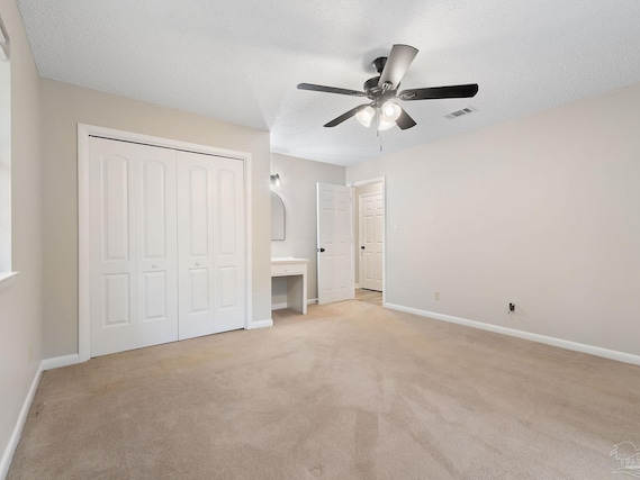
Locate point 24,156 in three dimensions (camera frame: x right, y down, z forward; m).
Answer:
(-1.91, -0.54, 1.87)

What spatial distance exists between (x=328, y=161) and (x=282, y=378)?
3.79 meters

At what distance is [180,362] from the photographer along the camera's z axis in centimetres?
259

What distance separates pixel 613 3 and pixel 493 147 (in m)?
1.89

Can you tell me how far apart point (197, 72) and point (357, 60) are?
130 cm

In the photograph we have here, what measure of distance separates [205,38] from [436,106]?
226cm

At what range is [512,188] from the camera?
3.45m

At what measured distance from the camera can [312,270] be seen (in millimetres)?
5045

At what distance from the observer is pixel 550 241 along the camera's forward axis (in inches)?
125

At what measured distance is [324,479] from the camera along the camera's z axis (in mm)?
1335

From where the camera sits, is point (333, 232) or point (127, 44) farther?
point (333, 232)

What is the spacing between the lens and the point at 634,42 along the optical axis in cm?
209

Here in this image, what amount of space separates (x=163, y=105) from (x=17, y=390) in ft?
8.51

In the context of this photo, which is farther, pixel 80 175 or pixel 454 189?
pixel 454 189

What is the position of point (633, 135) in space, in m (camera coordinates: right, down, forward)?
(2.80, -0.93, 2.70)

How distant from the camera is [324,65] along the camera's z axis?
2329mm

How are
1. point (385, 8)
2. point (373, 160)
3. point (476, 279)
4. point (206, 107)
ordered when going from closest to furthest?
point (385, 8)
point (206, 107)
point (476, 279)
point (373, 160)

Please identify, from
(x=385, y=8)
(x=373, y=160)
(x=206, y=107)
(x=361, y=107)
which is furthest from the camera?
(x=373, y=160)

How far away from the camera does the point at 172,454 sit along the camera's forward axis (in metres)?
1.48

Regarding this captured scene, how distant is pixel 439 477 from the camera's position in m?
1.36

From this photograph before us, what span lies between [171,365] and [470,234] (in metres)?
3.64

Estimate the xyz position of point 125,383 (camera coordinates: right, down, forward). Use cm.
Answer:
(-146, 108, 219)
